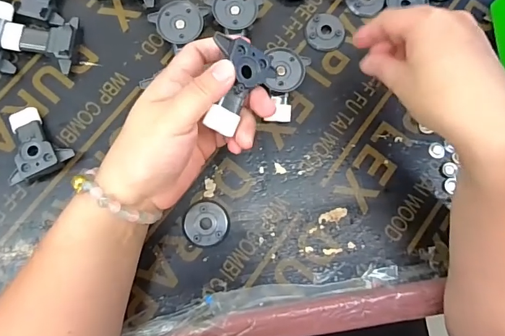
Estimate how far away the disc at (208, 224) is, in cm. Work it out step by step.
Edges: (205, 200), (205, 247)
Actual size ≈ 4.3 cm
Apparent size = 247 - 200 = 47 px
Focal length ≈ 400 px
Depth = focal length × actual size / apparent size = 400 × 4.3 / 47 = 36.6 cm
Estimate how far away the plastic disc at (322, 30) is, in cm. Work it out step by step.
Edges: (304, 32), (345, 32)
Actual size ≈ 4.2 cm
Apparent size = 345 - 304 = 41 px
Depth = focal length × actual size / apparent size = 400 × 4.2 / 41 = 41.0 cm
